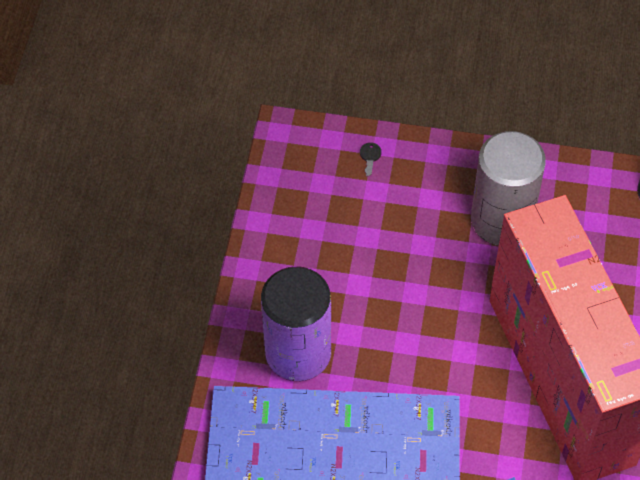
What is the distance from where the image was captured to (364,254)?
1.645 metres

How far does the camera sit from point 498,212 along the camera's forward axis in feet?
5.221

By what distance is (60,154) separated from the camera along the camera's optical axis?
2824mm

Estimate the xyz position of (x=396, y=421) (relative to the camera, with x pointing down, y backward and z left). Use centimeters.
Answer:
(17.7, -153.3, -7.5)

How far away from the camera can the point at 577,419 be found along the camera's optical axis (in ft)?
4.730

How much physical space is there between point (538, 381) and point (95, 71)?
159.3 cm

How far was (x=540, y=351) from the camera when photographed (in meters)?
1.491

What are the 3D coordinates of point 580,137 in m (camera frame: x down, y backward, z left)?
(-0.185, -2.833, -0.470)

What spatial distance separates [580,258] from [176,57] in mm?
1615

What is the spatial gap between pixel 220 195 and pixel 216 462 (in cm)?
129.8

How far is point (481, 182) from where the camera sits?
1.575 meters

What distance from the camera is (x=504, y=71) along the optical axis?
2.911 meters

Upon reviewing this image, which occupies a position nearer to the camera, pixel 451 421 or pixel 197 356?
pixel 451 421

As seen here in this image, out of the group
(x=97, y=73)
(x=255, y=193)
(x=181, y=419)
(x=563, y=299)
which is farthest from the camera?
(x=97, y=73)

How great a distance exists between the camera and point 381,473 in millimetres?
1505

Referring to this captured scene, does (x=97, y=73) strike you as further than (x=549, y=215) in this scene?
Yes

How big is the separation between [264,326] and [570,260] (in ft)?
0.978

